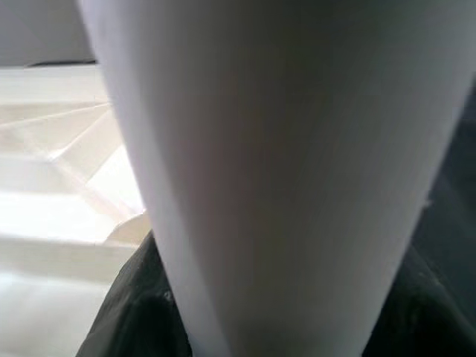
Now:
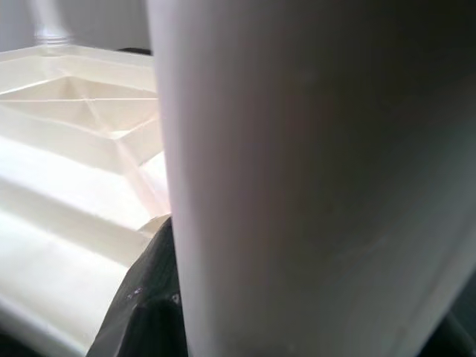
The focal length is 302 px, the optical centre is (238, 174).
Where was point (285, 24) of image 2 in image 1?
out of view
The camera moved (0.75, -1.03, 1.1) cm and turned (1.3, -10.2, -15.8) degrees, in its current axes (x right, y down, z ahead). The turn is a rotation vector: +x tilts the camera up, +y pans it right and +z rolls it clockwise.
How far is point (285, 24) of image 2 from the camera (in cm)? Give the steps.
Same point in image 1: out of view, so can't triangulate
Estimated depth ~ 4.3 cm
